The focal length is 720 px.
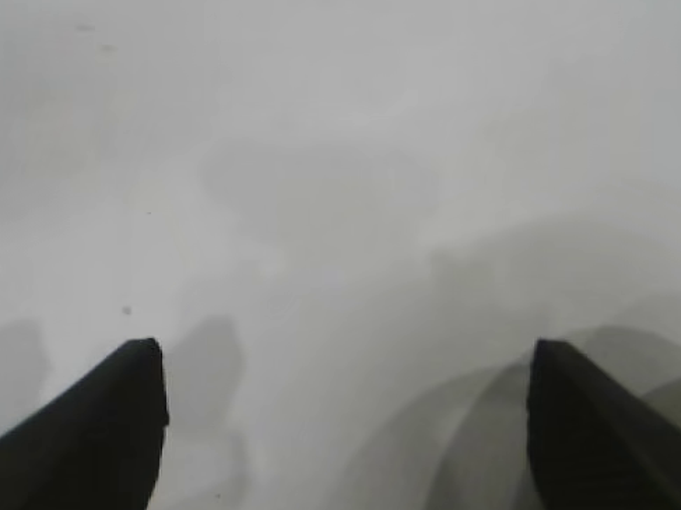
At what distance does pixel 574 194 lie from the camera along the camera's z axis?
34.0 centimetres

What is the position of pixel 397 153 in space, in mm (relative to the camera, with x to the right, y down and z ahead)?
(24, -43, 304)

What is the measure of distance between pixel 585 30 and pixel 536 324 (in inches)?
6.24

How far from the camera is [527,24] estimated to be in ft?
1.148

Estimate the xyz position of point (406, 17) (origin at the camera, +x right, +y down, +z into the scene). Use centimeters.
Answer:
(2.9, -10.6, 31.9)

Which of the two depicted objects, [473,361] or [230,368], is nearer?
[230,368]

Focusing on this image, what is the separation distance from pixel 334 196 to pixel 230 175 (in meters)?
0.043

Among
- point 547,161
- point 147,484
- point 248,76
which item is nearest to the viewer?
point 147,484

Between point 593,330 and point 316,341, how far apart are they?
13.6cm

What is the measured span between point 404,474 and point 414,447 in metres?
0.011

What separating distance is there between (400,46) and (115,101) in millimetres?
127

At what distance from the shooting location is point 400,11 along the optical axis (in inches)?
12.52

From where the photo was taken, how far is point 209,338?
10.08 inches

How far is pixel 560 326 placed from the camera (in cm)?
32.3

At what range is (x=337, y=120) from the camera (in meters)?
0.294

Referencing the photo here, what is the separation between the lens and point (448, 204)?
311 millimetres

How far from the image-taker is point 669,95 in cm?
37.7

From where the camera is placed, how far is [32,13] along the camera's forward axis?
0.813 feet

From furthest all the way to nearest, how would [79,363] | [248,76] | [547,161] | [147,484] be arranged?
1. [547,161]
2. [248,76]
3. [79,363]
4. [147,484]

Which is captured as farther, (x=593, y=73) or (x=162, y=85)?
(x=593, y=73)

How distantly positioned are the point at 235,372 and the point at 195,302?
0.029 metres

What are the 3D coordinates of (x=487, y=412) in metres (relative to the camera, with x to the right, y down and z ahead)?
(0.061, 0.065, 0.301)

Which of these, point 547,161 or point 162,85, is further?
point 547,161
